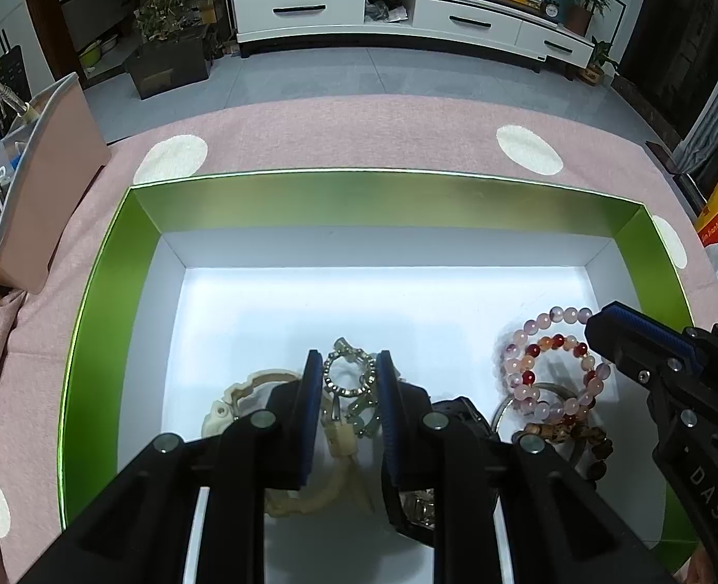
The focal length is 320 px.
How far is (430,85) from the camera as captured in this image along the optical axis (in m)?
1.11

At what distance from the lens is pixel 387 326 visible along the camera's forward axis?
6.52 inches

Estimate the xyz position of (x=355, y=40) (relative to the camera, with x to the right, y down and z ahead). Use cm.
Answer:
(-0.7, -122.3, 120.9)

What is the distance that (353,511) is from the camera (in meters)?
0.12

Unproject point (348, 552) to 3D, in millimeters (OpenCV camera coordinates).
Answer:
(-4, 123, 113)

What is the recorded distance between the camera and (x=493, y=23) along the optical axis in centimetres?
107.6

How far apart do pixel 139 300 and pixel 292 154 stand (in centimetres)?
15.8

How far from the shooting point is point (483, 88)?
115.9cm

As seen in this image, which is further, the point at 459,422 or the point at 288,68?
the point at 288,68

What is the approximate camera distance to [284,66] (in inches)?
44.69

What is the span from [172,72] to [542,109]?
1720 mm

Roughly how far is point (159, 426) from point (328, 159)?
0.21 m

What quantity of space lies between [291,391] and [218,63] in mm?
1710

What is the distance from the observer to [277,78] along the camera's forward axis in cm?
108.2

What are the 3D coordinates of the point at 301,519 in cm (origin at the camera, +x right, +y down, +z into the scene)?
(-2.6, 10.6, 12.0)

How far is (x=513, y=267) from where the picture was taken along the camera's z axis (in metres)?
0.18

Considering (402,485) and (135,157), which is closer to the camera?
(402,485)

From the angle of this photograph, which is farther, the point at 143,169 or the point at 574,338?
the point at 143,169

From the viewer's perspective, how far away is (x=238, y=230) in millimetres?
143

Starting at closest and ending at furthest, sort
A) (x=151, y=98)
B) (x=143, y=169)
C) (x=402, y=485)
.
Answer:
(x=402, y=485), (x=143, y=169), (x=151, y=98)

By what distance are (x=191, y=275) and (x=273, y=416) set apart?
12.5cm

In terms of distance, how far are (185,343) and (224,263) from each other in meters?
0.05

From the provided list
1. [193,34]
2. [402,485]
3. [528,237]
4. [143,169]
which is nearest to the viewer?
[402,485]
